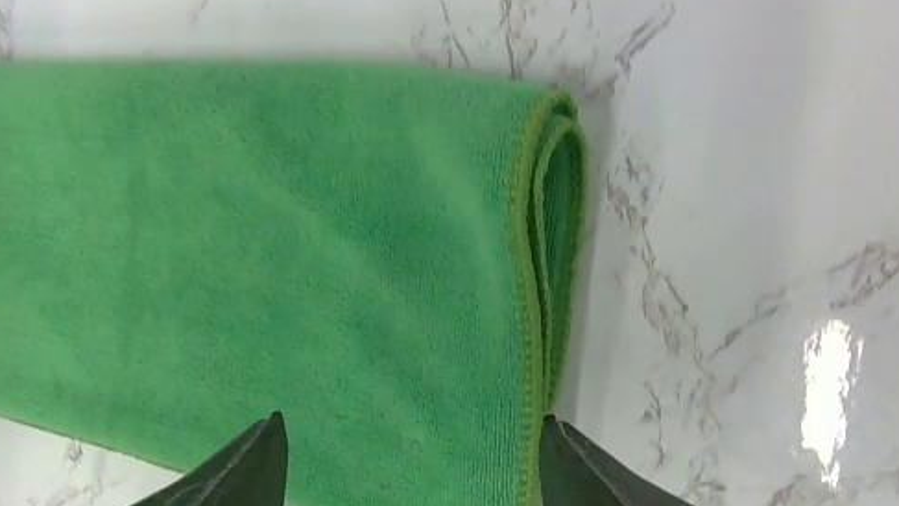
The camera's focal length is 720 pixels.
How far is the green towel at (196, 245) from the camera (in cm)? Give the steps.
Real size ≈ 13.9 cm
Edge pixels: (162, 465), (225, 63)
Size in the image = √((225 − 162)² + (465 − 63)²) = 407 px
Distance from the camera = focal length × real size / size in the image = 720 × 13.9 / 407 = 24.6 cm
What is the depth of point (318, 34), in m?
0.230
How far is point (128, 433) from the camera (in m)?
0.259
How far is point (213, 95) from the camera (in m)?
0.227
